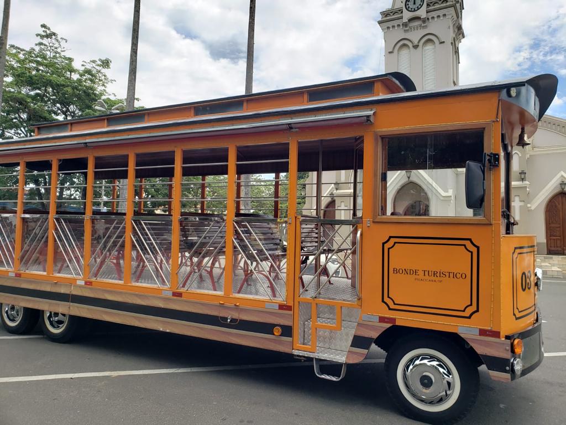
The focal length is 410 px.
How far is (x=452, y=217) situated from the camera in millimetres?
3518

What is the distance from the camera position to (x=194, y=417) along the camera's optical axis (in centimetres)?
363

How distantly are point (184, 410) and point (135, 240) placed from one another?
2.30m

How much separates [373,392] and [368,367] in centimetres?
78

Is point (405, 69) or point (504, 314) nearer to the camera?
point (504, 314)

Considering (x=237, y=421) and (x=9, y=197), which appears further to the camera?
(x=9, y=197)

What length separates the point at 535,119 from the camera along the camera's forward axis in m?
3.98

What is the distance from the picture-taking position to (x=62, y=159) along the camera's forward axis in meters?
6.12

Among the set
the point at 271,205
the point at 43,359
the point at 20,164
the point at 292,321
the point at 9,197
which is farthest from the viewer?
the point at 9,197

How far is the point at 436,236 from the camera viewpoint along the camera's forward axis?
11.6 ft

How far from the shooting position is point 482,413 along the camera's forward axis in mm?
3795

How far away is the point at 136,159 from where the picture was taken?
5.55 metres

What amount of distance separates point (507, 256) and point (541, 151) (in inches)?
759

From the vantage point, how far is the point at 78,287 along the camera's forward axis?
18.2 feet

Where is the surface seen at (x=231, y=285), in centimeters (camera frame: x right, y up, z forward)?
(-57, -80, 457)

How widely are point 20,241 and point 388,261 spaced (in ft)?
18.1

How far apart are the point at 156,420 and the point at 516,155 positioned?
578cm

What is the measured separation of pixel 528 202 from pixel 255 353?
60.6ft

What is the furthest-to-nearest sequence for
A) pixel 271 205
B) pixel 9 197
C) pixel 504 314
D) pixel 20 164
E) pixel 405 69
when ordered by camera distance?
pixel 405 69 → pixel 9 197 → pixel 271 205 → pixel 20 164 → pixel 504 314

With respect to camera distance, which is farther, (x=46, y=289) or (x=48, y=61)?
(x=48, y=61)

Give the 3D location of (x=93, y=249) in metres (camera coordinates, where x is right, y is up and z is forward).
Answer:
(-2.55, -0.49, 5.56)

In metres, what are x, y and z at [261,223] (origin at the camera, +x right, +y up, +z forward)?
(-0.25, -0.13, 4.88)

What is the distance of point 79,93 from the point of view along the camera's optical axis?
17.3 m
